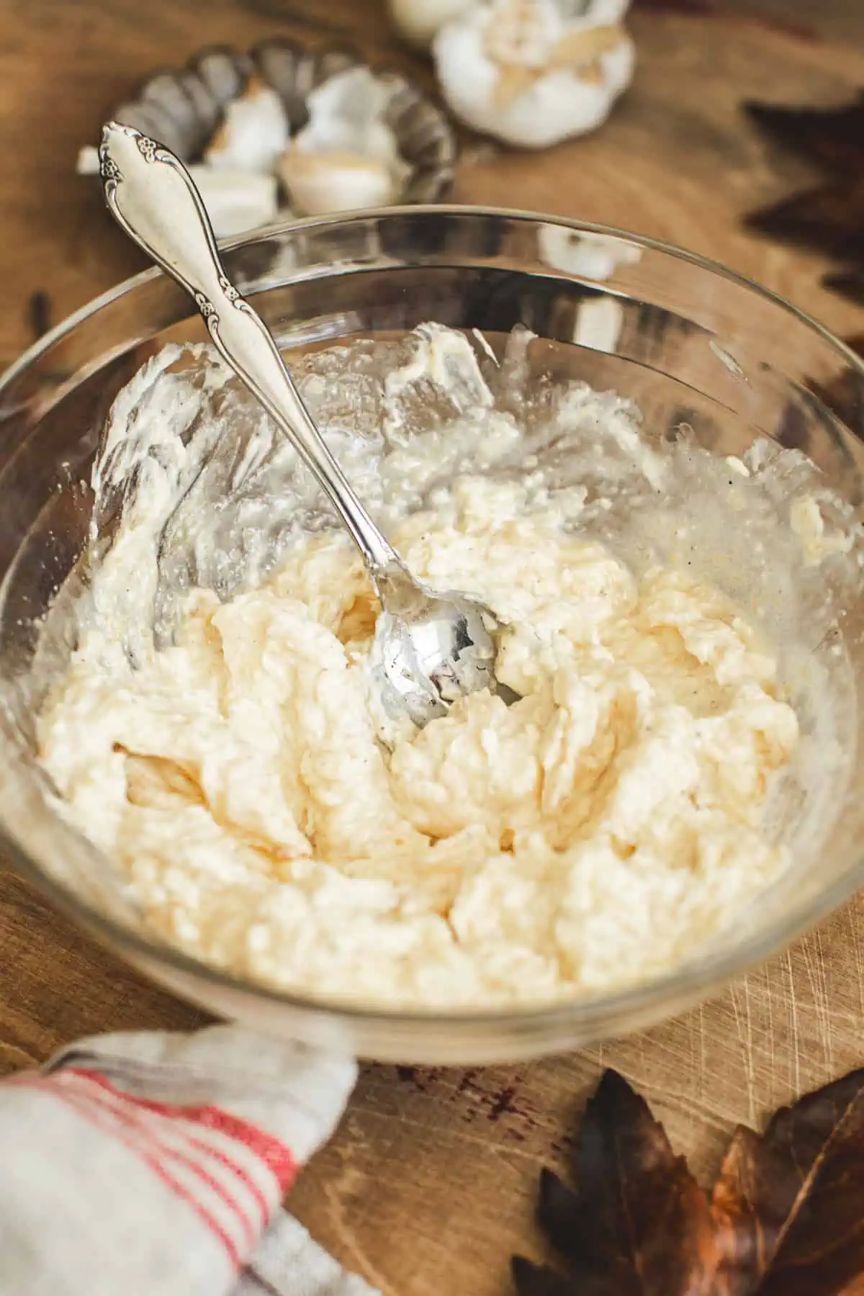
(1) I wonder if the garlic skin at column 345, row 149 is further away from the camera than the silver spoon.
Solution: yes
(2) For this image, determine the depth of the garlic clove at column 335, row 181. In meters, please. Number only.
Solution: 0.521
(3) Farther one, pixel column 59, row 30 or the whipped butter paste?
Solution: pixel column 59, row 30
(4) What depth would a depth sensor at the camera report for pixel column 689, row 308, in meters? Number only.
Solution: 0.417
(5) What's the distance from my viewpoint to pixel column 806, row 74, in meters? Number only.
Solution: 0.586
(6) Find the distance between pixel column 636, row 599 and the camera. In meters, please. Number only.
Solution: 0.427
